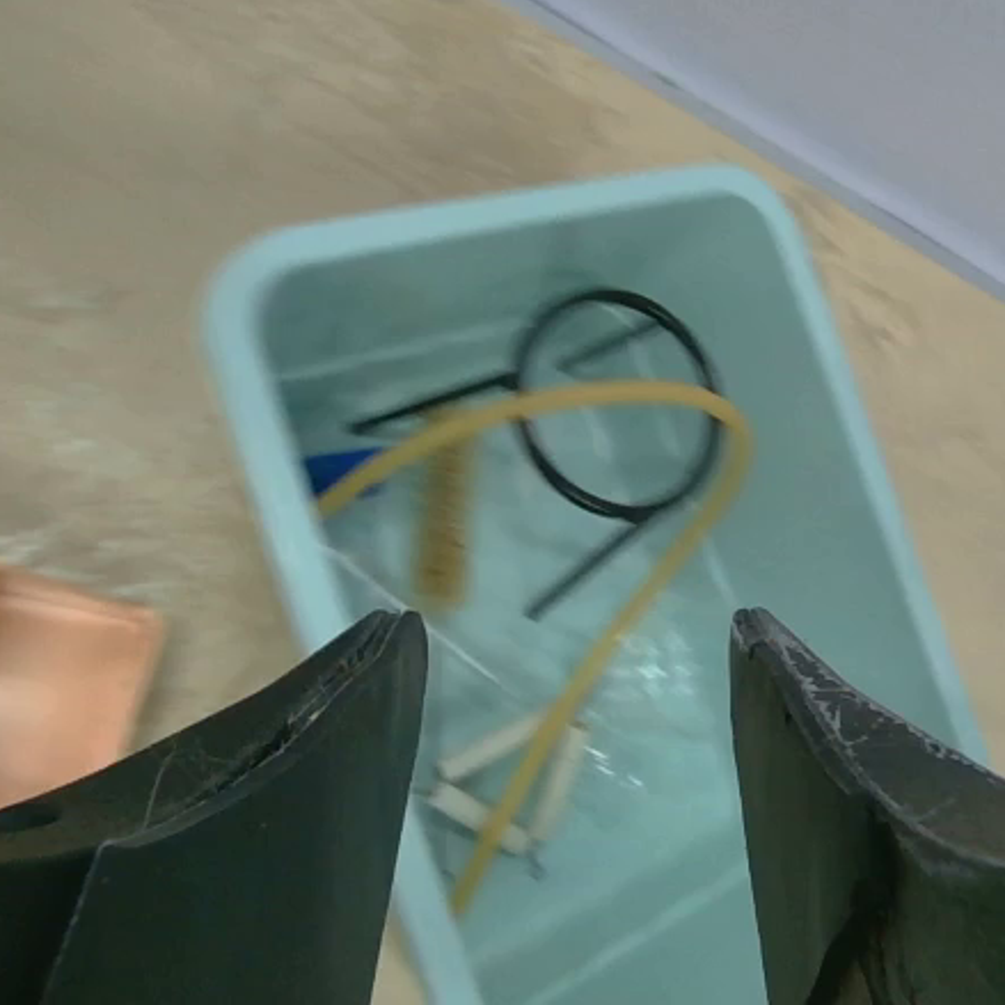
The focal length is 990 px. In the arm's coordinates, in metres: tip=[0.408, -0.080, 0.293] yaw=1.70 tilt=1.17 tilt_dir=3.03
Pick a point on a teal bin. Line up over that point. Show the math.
Teal bin: at (372, 307)
Going straight down, the gripper lands at: (254, 701)
Offset right in the image ≈ 0.008 m
Offset up in the image ≈ 0.126 m
Image right, in the arm's axes = (cos(yaw), sin(yaw)) = (cos(1.70), sin(1.70)) = (-0.129, 0.992)
Image up, in the arm's axes = (-sin(yaw), cos(yaw)) = (-0.992, -0.129)
Move = offset right × image right + offset up × image up = 0.008 × (-0.129, 0.992) + 0.126 × (-0.992, -0.129) = (-0.126, -0.008) m
Goal = tip + move = (0.408, -0.080) + (-0.126, -0.008) = (0.282, -0.088) m
Distance to move = √((-0.126)² + (-0.008)²) = 0.126 m
Lined up already (within 0.02 m)? 0.126 ≥ 0.02, so no
